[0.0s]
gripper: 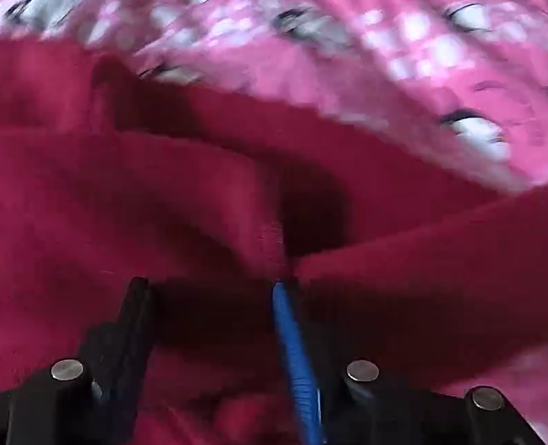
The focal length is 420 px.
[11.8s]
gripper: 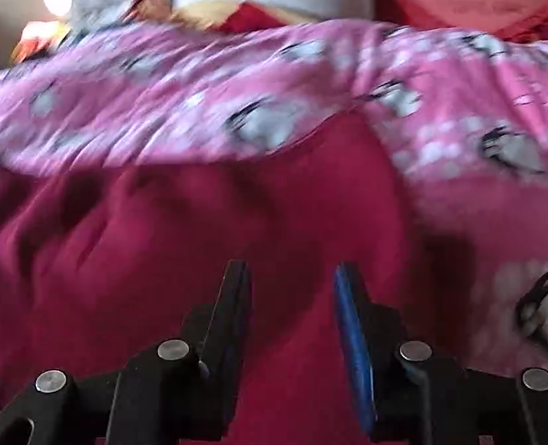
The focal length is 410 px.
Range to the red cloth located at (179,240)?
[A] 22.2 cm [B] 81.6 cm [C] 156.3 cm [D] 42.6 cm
A
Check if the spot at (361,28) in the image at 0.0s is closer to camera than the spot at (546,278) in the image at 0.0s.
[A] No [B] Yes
A
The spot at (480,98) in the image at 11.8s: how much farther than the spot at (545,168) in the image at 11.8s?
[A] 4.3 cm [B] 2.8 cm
A
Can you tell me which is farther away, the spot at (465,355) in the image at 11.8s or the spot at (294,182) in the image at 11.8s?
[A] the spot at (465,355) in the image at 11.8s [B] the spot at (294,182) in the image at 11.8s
B
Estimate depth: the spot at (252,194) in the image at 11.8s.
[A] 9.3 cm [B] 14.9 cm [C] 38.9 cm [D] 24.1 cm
D
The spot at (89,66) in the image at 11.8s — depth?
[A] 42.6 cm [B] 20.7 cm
A
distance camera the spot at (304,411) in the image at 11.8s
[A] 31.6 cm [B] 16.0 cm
B
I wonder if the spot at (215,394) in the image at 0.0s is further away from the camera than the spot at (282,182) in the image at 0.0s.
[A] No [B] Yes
A
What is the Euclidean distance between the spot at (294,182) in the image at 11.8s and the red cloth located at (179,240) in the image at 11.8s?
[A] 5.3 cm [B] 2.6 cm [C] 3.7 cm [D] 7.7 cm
D
